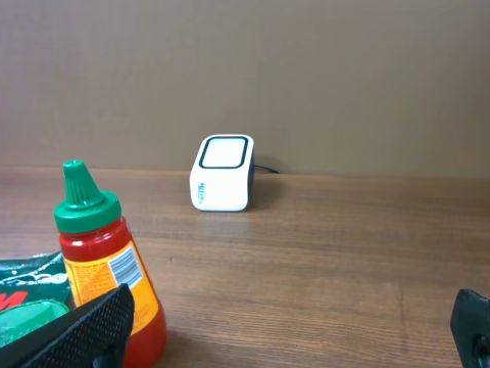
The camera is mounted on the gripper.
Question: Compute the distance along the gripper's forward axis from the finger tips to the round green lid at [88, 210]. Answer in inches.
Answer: 4.7 inches.

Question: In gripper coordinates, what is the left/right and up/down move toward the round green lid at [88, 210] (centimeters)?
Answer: 13.7 centimeters left, then 3.7 centimeters down.

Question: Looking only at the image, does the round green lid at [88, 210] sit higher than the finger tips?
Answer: Yes.

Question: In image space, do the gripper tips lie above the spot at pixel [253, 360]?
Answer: Yes.

